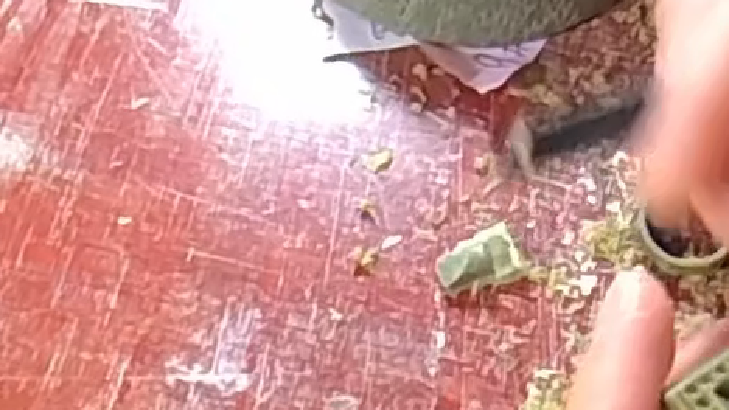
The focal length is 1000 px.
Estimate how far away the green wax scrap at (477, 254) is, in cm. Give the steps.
Opposite edges: (438, 281), (520, 247)
Actual span ≈ 2.2 cm
Span in the image = √((520 - 438)² + (281 - 247)²) = 89 px
Distance = focal length × actual span / span in the image = 1000 × 2.2 / 89 = 24.7 cm
